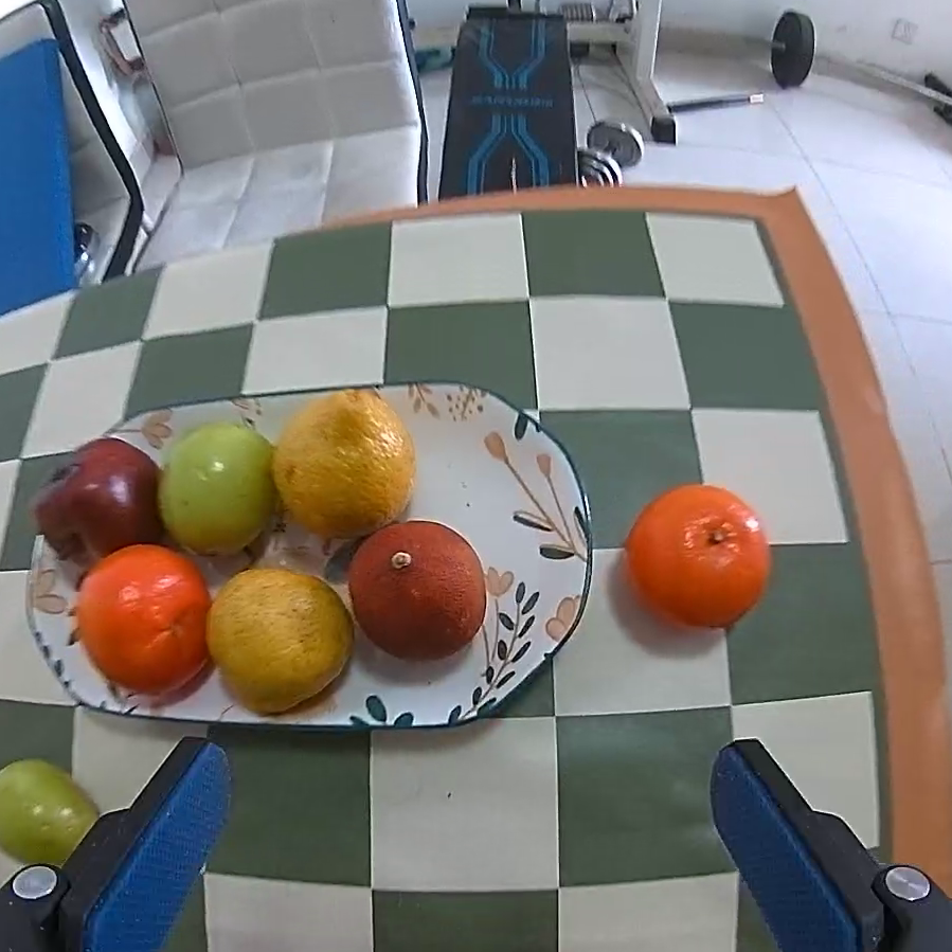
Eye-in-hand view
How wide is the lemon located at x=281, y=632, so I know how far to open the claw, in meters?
0.054
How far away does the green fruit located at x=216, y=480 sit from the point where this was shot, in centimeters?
25.7
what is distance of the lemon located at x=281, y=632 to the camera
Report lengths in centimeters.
23.2
